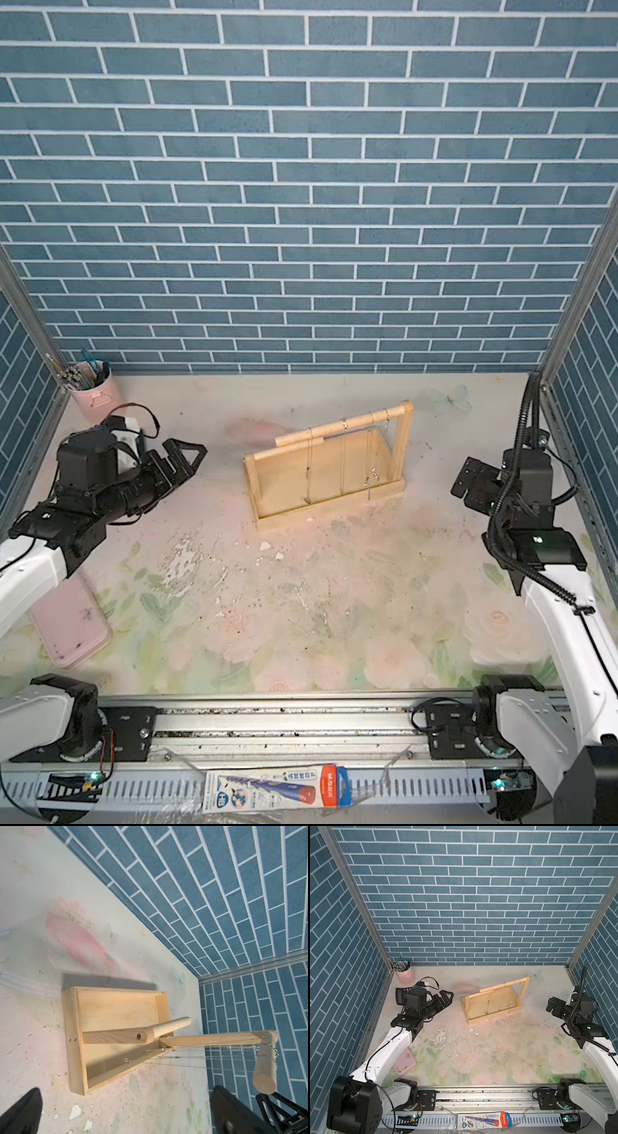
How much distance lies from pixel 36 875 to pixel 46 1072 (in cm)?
29.6

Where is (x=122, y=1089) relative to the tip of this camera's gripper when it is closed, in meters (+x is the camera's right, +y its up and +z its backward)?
(-0.050, -0.152, -0.241)

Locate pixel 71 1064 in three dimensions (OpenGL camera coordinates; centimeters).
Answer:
(-12.9, -12.3, -24.3)

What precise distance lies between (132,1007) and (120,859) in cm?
31.5

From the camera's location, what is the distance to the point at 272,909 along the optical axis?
1.869ft

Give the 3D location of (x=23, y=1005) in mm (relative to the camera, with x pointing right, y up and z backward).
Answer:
(-181, -32, -211)

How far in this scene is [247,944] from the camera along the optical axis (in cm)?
70.8

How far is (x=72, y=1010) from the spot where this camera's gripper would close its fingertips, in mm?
192

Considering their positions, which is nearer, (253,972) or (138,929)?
(138,929)

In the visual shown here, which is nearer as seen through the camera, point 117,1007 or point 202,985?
point 117,1007

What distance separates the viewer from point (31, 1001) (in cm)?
22.2

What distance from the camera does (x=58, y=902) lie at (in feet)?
0.975

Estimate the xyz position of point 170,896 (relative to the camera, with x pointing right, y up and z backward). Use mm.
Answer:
(40, 213, -504)

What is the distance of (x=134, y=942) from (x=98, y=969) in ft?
0.544

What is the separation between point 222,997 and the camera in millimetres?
865

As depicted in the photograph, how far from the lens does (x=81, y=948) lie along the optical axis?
0.318m

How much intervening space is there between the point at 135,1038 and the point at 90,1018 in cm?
14.7

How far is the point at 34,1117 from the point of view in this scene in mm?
72

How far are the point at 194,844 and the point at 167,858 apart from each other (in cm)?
5.6

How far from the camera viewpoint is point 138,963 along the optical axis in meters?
0.475

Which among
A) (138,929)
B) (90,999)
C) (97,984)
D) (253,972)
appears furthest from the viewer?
(253,972)

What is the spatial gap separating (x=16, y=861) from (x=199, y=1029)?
2.465ft

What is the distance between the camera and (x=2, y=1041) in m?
0.183

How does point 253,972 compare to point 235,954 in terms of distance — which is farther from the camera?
point 253,972

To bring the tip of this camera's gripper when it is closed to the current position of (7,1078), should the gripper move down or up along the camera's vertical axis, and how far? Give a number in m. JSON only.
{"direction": "down", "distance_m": 0.057}

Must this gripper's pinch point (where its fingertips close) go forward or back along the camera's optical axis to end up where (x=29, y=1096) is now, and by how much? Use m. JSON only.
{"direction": "back", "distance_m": 0.017}

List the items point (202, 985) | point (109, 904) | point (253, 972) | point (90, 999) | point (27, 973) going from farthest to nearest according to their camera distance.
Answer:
point (202, 985), point (253, 972), point (109, 904), point (90, 999), point (27, 973)
